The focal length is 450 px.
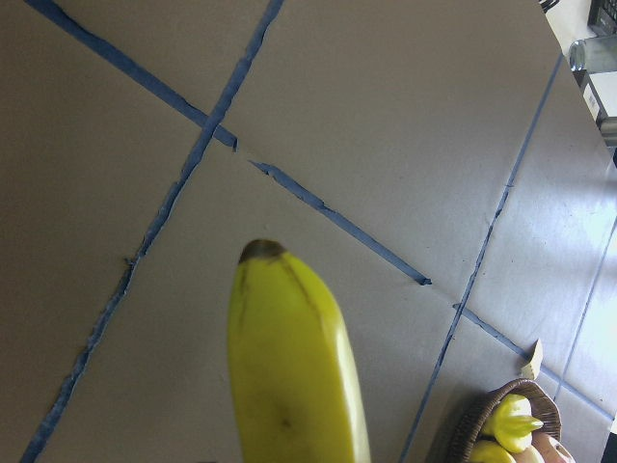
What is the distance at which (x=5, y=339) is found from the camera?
0.261 m

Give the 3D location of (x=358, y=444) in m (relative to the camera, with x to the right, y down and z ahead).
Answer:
(0.013, 0.054, 0.116)

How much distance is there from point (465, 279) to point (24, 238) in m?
0.472

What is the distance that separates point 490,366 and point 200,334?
0.458 meters

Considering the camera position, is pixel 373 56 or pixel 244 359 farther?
pixel 373 56

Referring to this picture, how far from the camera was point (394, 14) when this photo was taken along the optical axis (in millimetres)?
421

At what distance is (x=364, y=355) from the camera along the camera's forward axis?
0.461 meters

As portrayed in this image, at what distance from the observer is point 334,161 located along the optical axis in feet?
1.311

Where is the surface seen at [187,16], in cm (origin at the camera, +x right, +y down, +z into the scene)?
(-8.2, -14.6, 30.2)

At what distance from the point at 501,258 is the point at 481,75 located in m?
0.243

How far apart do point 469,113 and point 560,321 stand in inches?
17.84

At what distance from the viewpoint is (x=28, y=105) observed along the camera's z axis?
0.253 meters

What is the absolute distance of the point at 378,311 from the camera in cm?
46.5

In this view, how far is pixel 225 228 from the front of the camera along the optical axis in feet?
1.119

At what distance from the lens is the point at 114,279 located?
0.295 meters

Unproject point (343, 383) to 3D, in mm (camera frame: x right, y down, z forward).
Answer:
(9, 38, 113)

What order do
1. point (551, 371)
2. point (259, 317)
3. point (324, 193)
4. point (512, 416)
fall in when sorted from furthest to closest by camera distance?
1. point (551, 371)
2. point (512, 416)
3. point (324, 193)
4. point (259, 317)

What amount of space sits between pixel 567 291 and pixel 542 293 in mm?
99

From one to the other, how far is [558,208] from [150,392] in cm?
65.1

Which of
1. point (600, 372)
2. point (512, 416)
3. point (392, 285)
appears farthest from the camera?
point (600, 372)

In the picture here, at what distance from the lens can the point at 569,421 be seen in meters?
0.862

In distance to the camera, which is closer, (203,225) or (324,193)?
(203,225)

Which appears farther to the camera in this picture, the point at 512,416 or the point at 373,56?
the point at 512,416
